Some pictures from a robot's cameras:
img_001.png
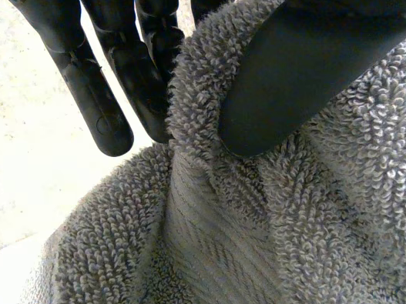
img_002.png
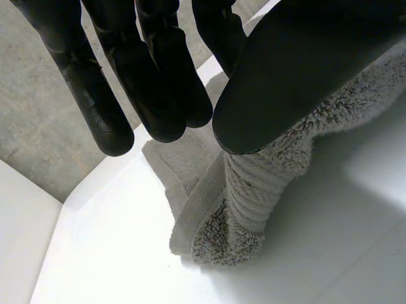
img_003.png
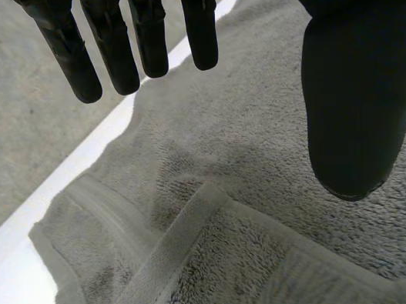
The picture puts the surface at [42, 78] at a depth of 528mm.
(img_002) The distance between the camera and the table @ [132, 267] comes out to 267mm.
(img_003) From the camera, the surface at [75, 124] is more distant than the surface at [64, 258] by 283mm.
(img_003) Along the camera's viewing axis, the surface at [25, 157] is 531mm out.
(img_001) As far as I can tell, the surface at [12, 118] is 575mm from the camera.
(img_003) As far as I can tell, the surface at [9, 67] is 498mm from the camera.
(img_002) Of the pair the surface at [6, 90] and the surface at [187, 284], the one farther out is the surface at [6, 90].
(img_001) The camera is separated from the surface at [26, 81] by 570mm.
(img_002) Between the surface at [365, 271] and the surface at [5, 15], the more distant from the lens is the surface at [5, 15].
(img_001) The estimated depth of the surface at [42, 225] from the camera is 630mm.
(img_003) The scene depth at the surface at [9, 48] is 494mm.
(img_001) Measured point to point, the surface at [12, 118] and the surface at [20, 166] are 96mm apart.
